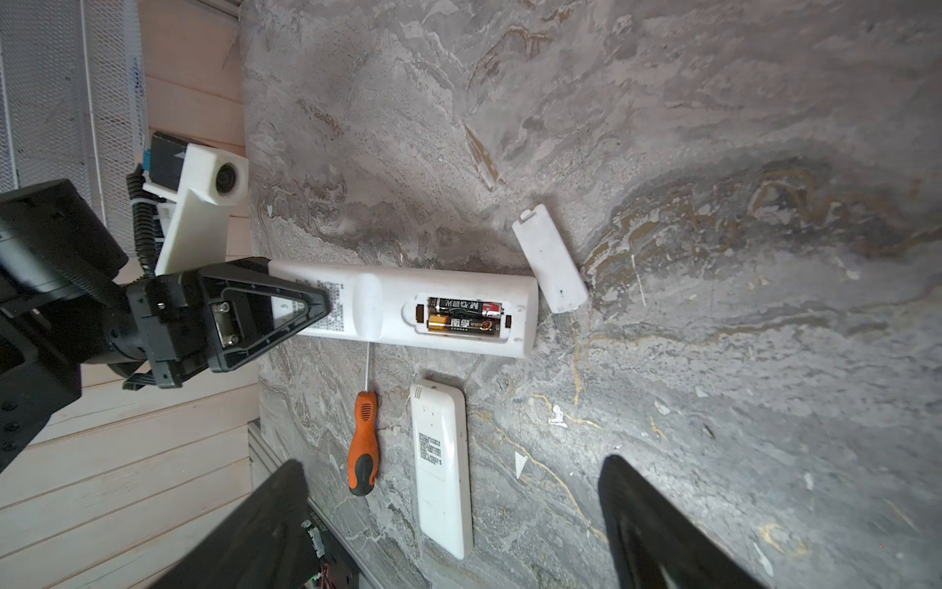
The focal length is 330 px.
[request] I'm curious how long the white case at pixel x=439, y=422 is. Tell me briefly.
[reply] Estimated 5.1 inches.
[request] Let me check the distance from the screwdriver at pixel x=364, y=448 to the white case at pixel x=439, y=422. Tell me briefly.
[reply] My estimate is 4.9 inches.
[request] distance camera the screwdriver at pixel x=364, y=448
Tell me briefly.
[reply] That's 13.3 inches.
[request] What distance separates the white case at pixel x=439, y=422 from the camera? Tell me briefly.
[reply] 10.2 inches or so.
